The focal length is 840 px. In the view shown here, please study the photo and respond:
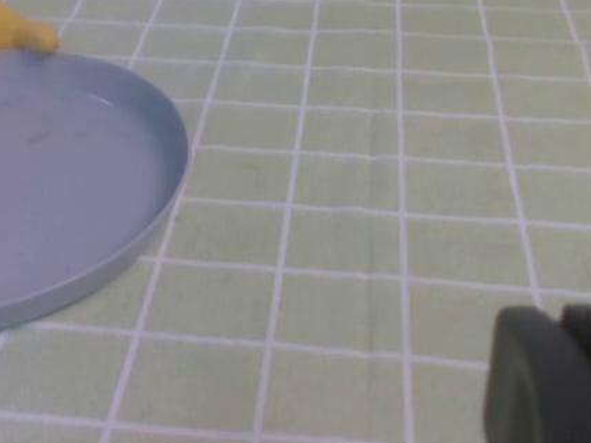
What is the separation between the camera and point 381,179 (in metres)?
0.401

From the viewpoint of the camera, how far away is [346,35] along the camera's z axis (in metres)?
0.516

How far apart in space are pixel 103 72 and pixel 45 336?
167mm

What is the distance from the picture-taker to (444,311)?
1.097 feet

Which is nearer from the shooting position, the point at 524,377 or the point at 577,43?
the point at 524,377

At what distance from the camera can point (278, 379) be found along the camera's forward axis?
11.96 inches

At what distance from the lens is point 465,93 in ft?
1.523

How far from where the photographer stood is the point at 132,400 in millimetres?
294

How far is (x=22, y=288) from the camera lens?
1.087 ft

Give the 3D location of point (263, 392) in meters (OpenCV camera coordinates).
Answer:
(-0.011, 0.061, 0.299)

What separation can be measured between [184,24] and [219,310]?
252 millimetres

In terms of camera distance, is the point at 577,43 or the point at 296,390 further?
the point at 577,43

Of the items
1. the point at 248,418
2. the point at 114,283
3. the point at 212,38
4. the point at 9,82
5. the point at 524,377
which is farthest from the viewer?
the point at 212,38

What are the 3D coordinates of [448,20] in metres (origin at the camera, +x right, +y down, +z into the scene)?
(0.095, -0.126, 0.534)

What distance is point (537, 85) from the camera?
474mm

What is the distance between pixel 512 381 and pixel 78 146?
0.324 m

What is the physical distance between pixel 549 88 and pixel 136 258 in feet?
0.831

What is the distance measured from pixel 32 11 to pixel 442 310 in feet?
1.114

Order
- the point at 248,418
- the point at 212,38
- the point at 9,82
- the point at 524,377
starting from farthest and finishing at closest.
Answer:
the point at 212,38
the point at 9,82
the point at 248,418
the point at 524,377

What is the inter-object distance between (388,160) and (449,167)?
0.029 meters

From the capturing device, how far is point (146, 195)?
1.236 feet

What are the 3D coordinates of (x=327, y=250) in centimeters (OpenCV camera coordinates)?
(1.4, 1.2, 36.0)

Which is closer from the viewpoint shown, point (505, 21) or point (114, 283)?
point (114, 283)
